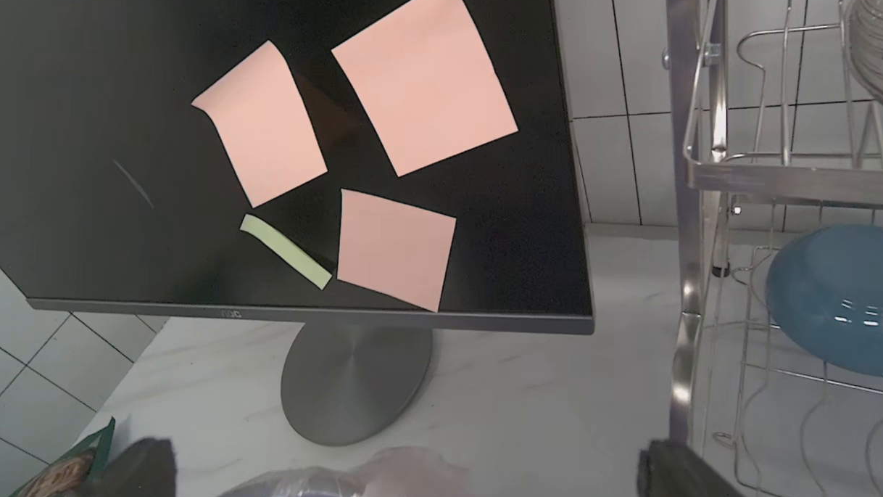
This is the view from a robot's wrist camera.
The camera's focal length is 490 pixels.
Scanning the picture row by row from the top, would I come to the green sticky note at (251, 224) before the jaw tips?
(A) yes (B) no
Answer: A
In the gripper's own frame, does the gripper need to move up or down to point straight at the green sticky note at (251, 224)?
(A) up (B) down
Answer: B
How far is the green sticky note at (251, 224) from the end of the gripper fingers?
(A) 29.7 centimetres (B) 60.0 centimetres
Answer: A
